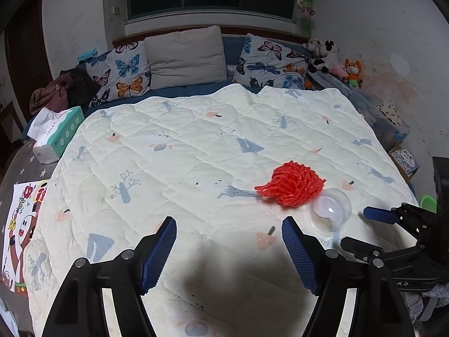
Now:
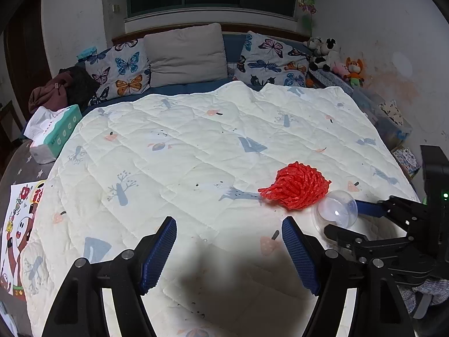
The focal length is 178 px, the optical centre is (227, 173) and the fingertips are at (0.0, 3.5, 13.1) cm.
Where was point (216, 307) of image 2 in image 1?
[214, 299]
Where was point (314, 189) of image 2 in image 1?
[307, 187]
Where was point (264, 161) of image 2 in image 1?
[260, 161]
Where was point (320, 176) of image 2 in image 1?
[313, 174]
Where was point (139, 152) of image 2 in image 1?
[141, 152]
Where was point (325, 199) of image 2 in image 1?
[320, 197]
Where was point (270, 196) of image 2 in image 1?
[266, 194]
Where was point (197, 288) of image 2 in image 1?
[196, 281]
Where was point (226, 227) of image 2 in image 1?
[224, 223]
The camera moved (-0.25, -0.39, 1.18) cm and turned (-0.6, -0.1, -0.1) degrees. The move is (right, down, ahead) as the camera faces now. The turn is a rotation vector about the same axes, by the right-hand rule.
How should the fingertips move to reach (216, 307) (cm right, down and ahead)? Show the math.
Same point in image 1: (214, 299)
Lens distortion: too large to triangulate
Depth: about 14.0 cm
Right of the camera: about -1.1 cm
Down from the camera: about 13.3 cm
From the fingertips = (right, down, depth) - fingertips = (-1.1, 13.3, 14.0) - (0.0, 3.5, 13.1) = (-1.1, 9.8, 0.9) cm
Is that point where the fingertips would close? no
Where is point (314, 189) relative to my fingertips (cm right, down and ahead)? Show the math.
Same point in image 1: (307, 187)
Lens distortion: small
Without the rotation = (307, 187) rotated by (0.6, 0.1, 0.1) degrees = (307, 185)
Shift in x = 307 - 314 = -7 px, too small to triangulate
Depth: about 17.9 cm
Right of the camera: about 9.5 cm
Down from the camera: about 1.8 cm
From the fingertips = (right, down, depth) - fingertips = (9.5, 1.8, 17.9) - (0.0, 3.5, 13.1) = (9.5, -1.7, 4.8) cm
Is that point where the fingertips would close? no
